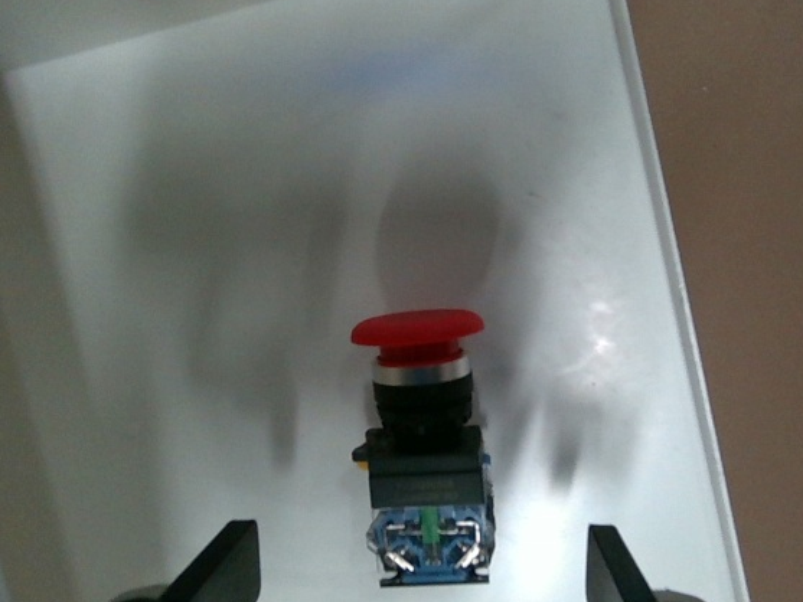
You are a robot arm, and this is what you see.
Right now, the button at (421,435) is 0.031 metres from the gripper tips.
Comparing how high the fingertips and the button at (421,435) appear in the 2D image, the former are lower.
